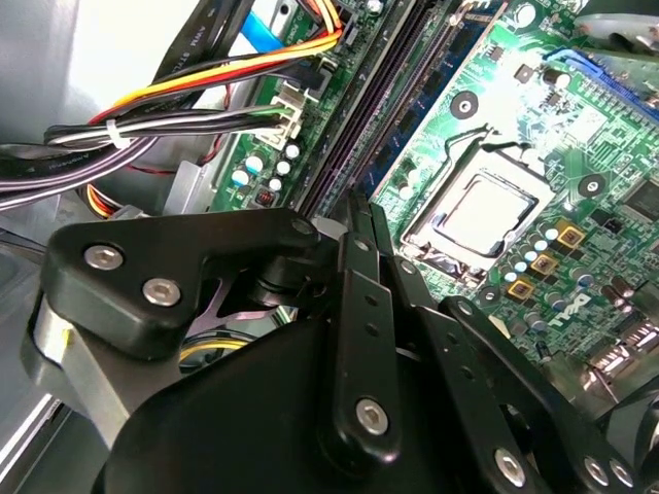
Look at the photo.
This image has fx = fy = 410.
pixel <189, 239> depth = 9 centimetres
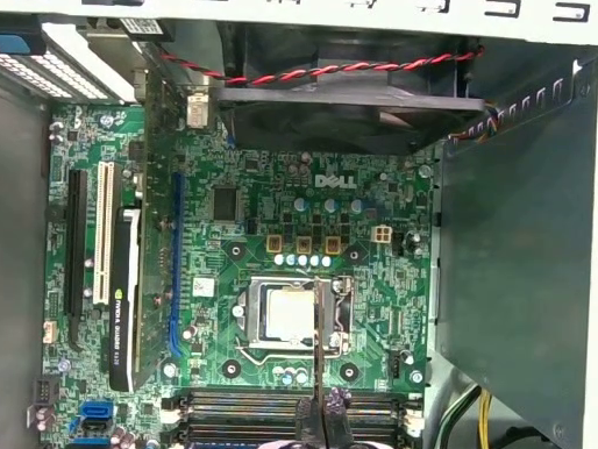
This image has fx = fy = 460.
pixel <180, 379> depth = 29 centimetres
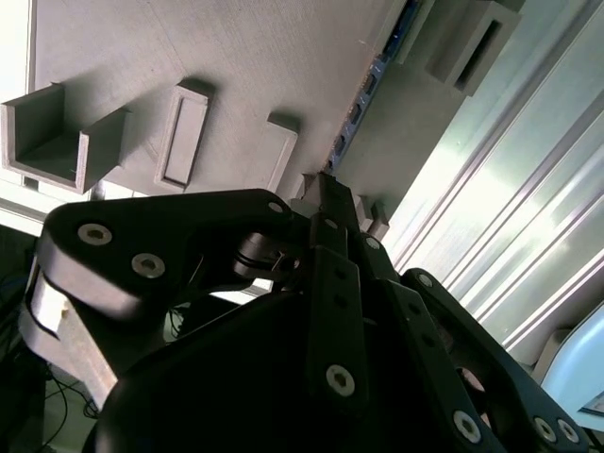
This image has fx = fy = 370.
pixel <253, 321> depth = 8 centimetres
